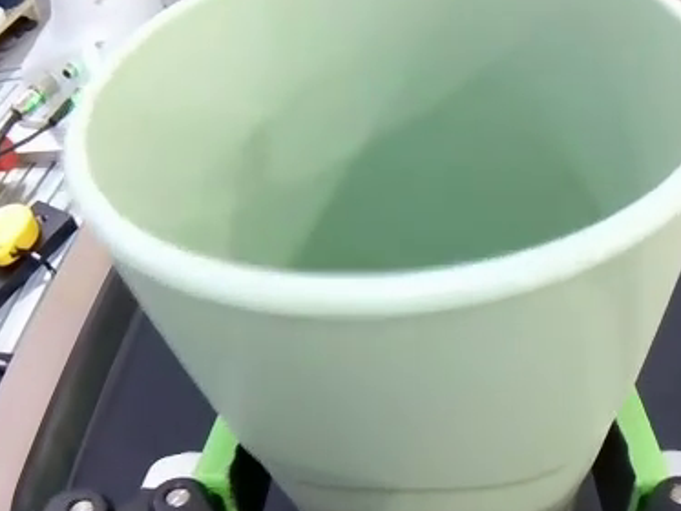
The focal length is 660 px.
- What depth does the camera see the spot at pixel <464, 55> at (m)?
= 0.110
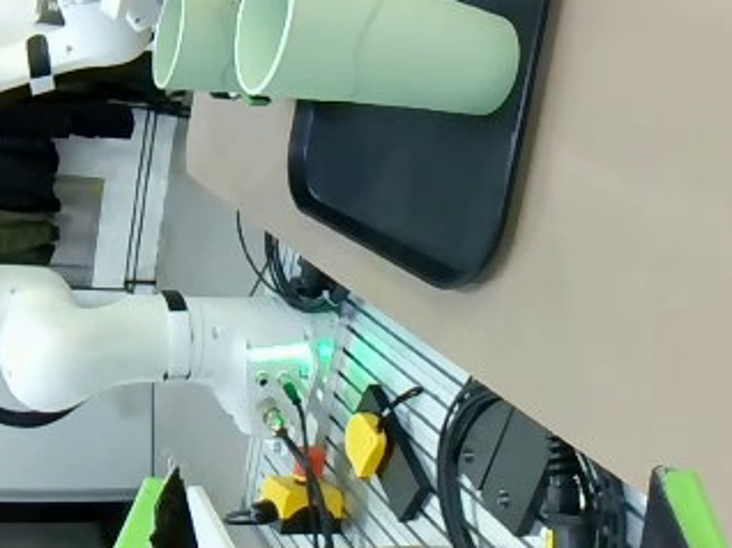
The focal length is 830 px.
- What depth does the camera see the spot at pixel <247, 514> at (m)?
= 1.053
